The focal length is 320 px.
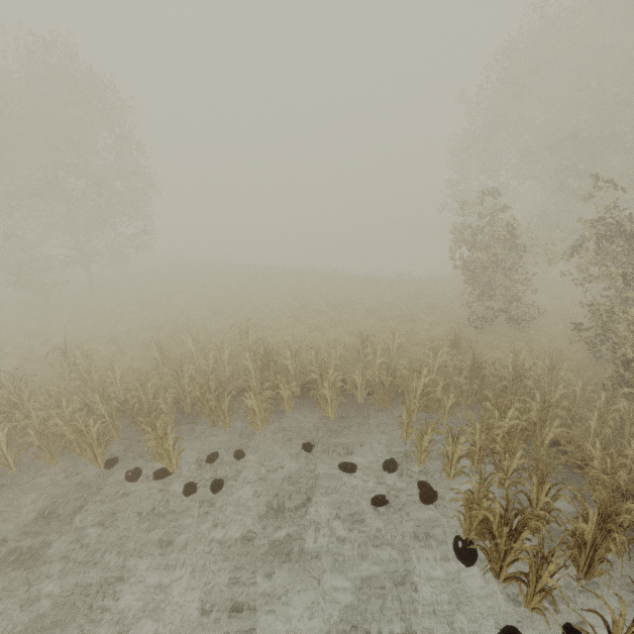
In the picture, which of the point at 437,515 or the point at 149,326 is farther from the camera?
the point at 149,326

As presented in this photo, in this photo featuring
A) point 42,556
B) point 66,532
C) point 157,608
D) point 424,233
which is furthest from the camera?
point 424,233

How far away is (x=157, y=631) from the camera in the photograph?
5.07 metres

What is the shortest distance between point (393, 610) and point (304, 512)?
7.56 feet

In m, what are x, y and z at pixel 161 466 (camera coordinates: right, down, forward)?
(-3.96, 3.81, 8.09)

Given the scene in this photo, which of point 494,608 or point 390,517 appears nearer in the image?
point 494,608

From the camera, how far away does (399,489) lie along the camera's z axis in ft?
23.7

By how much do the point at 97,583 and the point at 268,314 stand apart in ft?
40.1

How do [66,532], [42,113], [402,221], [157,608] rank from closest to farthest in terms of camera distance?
1. [157,608]
2. [66,532]
3. [42,113]
4. [402,221]

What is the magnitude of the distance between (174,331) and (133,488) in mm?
8703

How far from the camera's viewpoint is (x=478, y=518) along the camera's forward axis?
5750 mm

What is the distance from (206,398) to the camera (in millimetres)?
8406

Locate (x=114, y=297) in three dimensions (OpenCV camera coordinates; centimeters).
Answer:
(-1313, -125, 2055)

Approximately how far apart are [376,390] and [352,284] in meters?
12.3

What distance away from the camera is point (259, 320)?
15.7 meters

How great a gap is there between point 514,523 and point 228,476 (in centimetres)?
630

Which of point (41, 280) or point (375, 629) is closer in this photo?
point (375, 629)

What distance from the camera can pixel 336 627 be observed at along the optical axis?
16.5 ft

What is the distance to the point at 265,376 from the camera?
33.9 ft

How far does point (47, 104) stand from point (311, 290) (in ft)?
57.2
